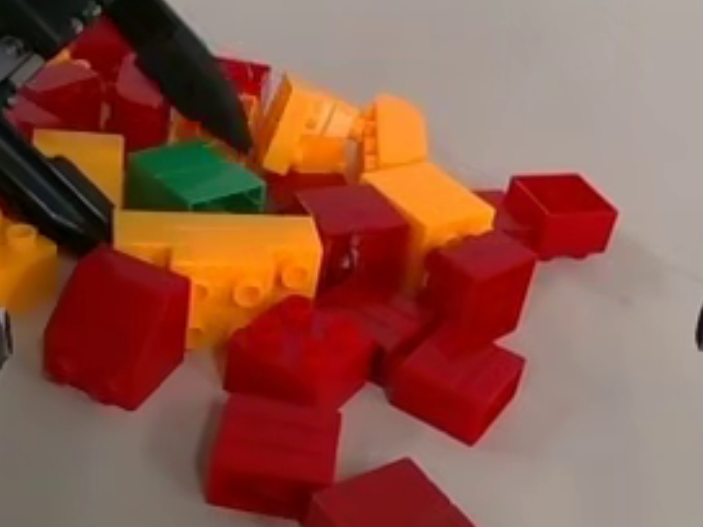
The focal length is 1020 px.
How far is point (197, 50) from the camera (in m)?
0.351
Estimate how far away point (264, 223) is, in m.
0.317
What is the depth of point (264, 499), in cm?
25.5
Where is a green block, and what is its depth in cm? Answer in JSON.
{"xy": [184, 176], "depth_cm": 33.6}
